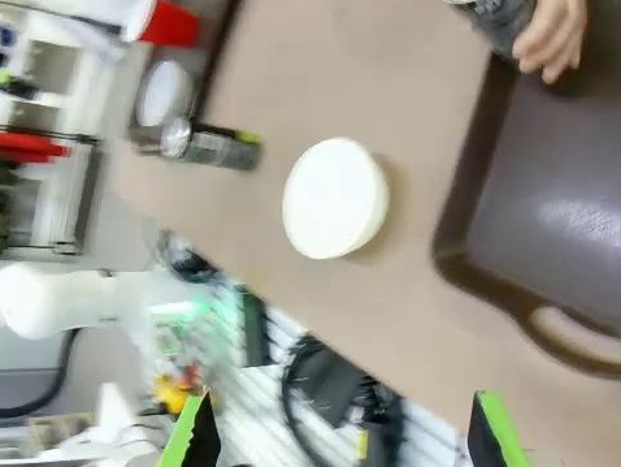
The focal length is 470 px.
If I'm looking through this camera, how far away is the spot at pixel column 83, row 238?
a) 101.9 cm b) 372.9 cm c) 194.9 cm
b) 372.9 cm
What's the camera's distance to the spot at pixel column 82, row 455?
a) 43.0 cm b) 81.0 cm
b) 81.0 cm
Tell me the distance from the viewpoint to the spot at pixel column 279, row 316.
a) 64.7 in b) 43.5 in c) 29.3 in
c) 29.3 in
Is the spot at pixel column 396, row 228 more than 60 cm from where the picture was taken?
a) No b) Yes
a) No
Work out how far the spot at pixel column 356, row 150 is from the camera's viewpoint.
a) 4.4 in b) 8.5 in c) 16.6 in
c) 16.6 in
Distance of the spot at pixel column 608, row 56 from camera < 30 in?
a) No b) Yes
b) Yes
